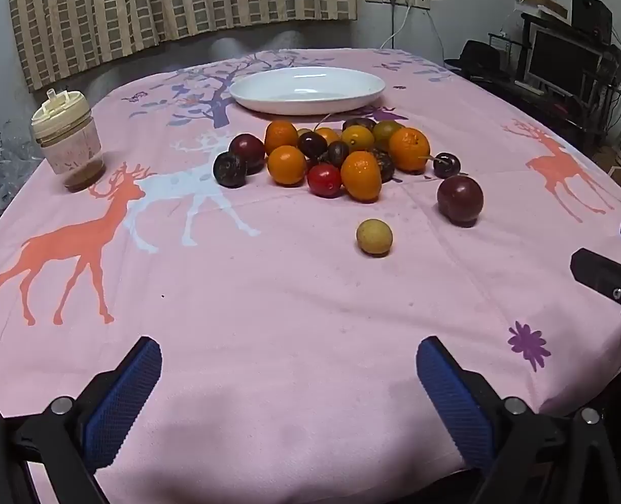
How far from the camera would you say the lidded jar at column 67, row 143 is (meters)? 0.269m, roughly.
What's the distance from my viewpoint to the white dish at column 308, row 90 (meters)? Around 0.506m.
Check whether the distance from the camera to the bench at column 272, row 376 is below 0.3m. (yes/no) yes
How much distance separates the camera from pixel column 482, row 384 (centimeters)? Somewhere near 7.7cm.
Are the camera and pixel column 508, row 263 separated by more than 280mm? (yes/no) no
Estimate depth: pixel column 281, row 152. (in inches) About 11.0in from the camera.
